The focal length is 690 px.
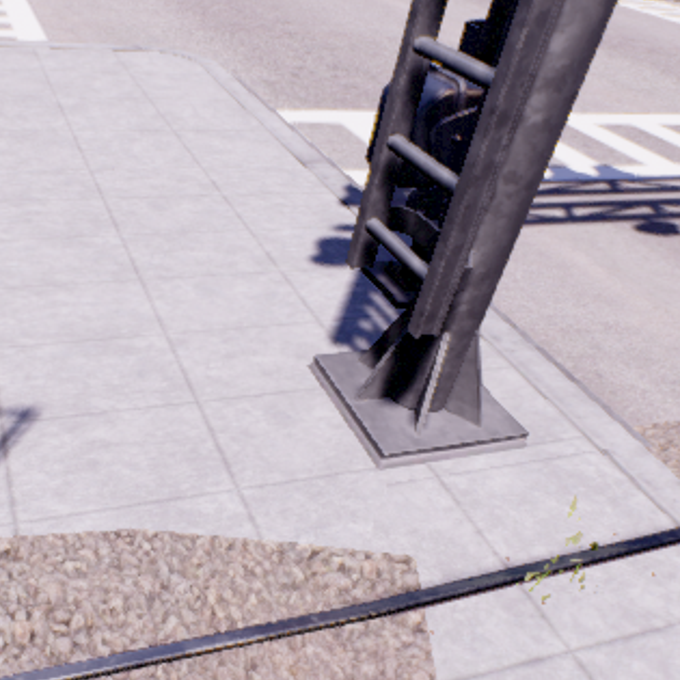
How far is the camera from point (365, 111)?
11925 millimetres

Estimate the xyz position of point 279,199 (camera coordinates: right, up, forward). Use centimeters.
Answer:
(-69, 142, 757)

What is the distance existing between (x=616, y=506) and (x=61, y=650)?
3.38 meters

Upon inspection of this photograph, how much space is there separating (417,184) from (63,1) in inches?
527

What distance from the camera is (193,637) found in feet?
9.36

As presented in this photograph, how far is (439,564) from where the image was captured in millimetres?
3743

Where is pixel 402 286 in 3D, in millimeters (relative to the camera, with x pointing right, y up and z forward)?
(476, 409, 6234)

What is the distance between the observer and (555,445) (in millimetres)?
4893

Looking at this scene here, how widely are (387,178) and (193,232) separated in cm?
279

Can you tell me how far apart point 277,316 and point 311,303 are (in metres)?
0.40

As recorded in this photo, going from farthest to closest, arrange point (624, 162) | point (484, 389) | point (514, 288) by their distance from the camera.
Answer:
point (624, 162) > point (514, 288) > point (484, 389)

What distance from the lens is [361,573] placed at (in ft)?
11.6

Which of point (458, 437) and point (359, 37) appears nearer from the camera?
point (458, 437)

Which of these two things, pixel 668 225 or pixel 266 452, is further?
pixel 668 225

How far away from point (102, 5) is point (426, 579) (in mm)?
15758

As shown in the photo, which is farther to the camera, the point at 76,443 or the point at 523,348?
the point at 523,348

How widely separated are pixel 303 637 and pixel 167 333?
267 centimetres

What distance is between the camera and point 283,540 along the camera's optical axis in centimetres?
362

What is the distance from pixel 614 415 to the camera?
5724 mm

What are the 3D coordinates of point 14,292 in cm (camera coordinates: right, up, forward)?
(-252, 37, 508)

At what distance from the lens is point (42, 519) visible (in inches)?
131

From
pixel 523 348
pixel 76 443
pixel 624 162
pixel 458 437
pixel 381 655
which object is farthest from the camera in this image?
pixel 624 162

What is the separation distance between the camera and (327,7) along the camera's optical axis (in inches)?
761
